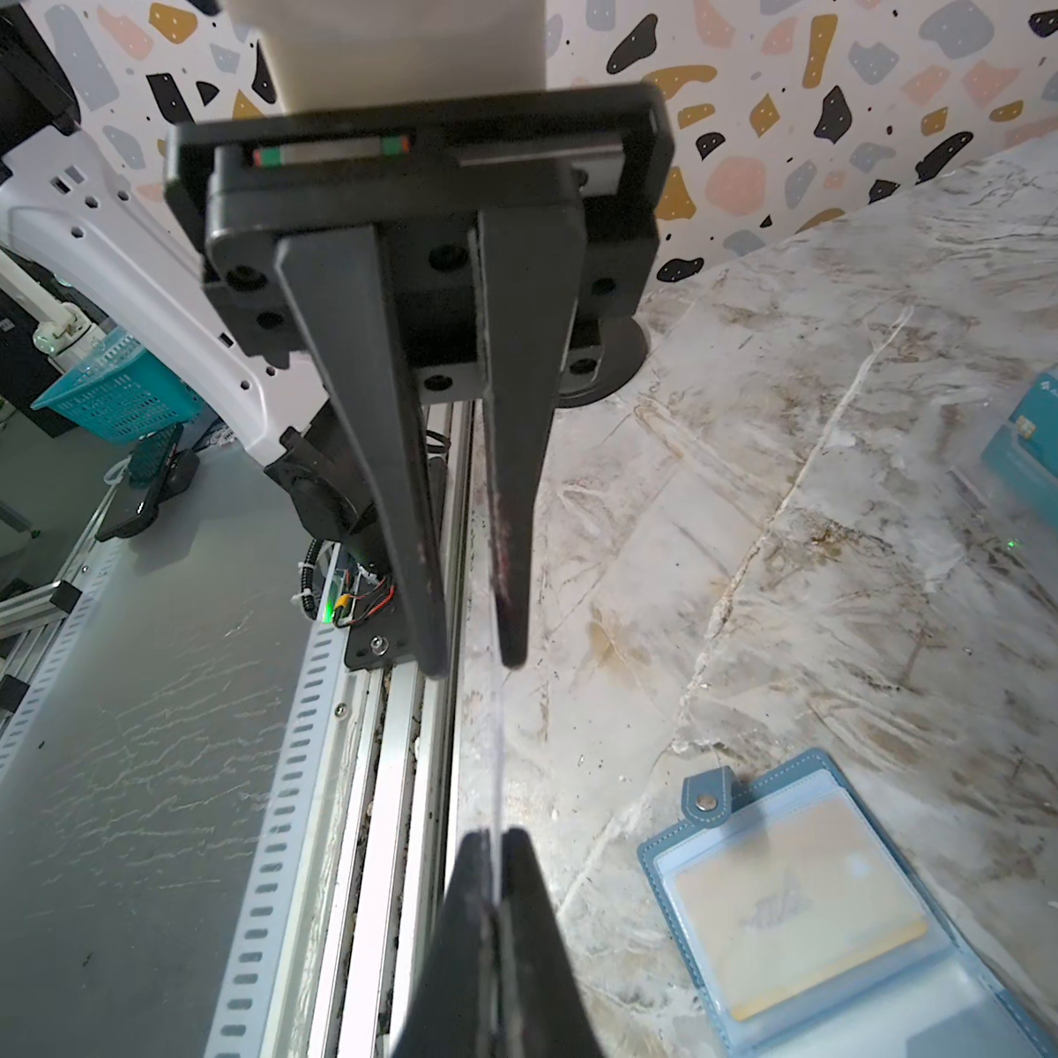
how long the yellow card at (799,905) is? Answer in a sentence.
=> The estimated length of the yellow card at (799,905) is 3.4 in.
